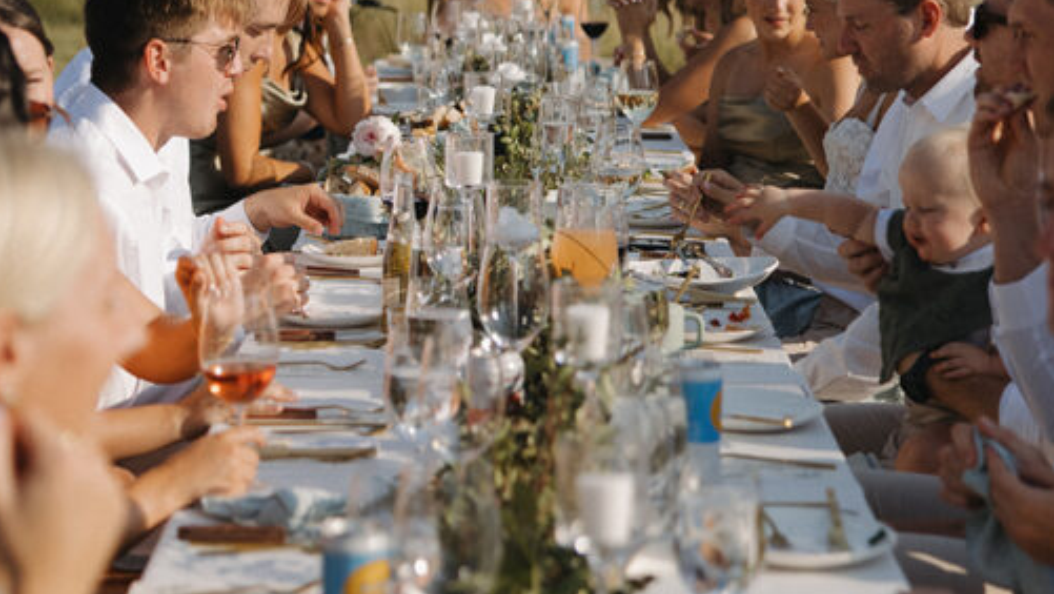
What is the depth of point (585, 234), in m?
3.219
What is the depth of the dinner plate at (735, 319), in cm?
342.0
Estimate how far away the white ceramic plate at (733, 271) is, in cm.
377.0
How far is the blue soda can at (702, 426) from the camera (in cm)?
236.3
